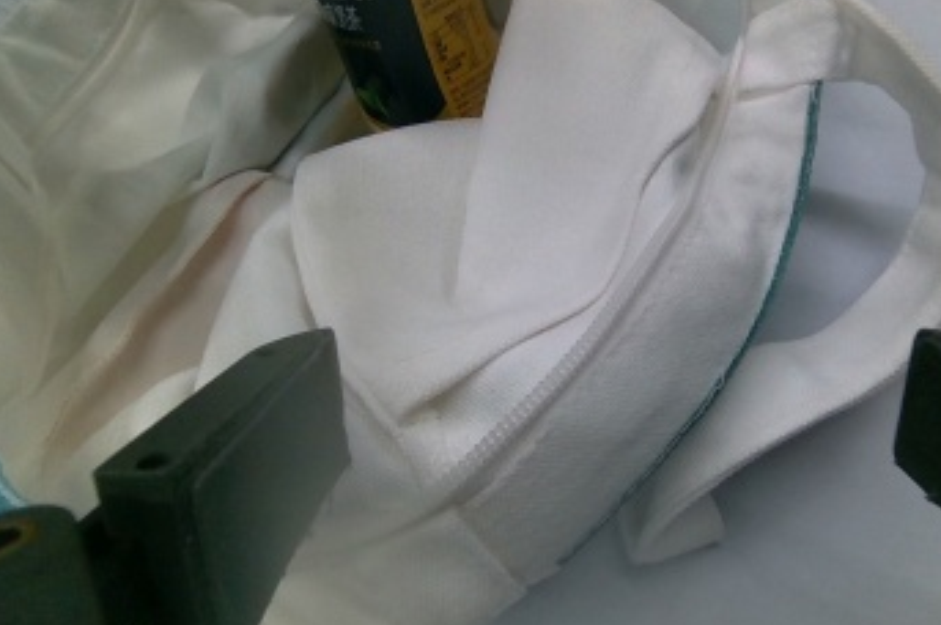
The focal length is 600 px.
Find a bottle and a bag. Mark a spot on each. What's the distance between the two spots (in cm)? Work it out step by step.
Bottle: at (412, 31), depth ≈ 17.5 cm
Bag: at (530, 253), depth ≈ 15.6 cm
Offset in the image plane ≈ 7.6 cm
Depth offset = 17.5 - 15.6 = 1.9 cm
Straight-line distance = √(offset in the image plane² + depth offset²) = √(7.6² + 1.9²) = 7.8 cm
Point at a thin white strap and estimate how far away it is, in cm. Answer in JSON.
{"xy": [824, 39], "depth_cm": 16.0}
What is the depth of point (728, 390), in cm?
14.4
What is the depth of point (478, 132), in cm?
18.2
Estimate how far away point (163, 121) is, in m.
0.219
